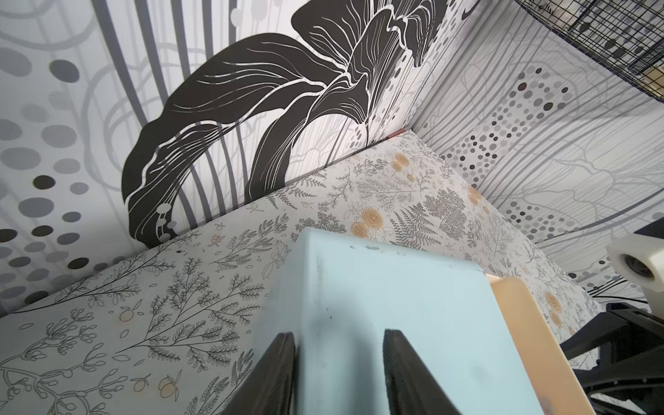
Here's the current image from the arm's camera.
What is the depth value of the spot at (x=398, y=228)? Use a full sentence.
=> The spot at (x=398, y=228) lies at roughly 40.9cm from the camera.
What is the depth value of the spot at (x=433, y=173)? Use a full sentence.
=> The spot at (x=433, y=173) lies at roughly 57.6cm from the camera.
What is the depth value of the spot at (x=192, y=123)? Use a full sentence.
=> The spot at (x=192, y=123) lies at roughly 19.7cm from the camera.
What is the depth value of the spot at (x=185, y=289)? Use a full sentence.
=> The spot at (x=185, y=289) lies at roughly 23.1cm from the camera.
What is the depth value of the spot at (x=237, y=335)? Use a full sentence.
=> The spot at (x=237, y=335) lies at roughly 22.8cm from the camera.
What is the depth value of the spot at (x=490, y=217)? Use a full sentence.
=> The spot at (x=490, y=217) lies at roughly 56.9cm from the camera.
